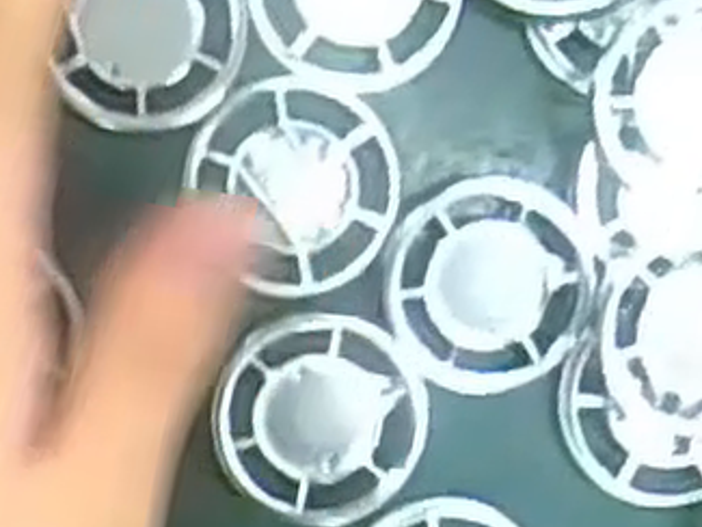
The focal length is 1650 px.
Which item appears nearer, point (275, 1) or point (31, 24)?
point (31, 24)

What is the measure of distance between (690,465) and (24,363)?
0.424ft

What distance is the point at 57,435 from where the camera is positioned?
26.1 cm

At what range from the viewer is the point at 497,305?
0.31 meters

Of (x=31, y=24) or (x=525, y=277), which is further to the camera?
(x=525, y=277)

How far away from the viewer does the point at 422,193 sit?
30.4 centimetres

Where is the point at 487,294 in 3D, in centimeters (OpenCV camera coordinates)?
(2.5, 0.6, 30.5)

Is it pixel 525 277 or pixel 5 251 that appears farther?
pixel 525 277

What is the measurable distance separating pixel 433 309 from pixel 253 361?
1.35 inches

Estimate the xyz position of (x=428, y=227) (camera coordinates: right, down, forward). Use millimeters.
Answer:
(14, -6, 303)

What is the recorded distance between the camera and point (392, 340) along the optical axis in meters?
0.30

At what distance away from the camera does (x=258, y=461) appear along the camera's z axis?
0.30m

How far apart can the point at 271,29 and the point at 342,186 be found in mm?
31

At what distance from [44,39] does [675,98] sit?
0.380ft

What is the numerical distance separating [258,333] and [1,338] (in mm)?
59

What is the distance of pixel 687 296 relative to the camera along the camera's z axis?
1.000ft

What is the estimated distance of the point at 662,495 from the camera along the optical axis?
0.31m

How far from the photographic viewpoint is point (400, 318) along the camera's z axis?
0.994ft

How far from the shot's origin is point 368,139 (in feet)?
0.99

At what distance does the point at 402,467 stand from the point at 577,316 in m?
0.04

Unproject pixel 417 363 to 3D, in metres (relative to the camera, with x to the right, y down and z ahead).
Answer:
(0.012, 0.018, 0.304)
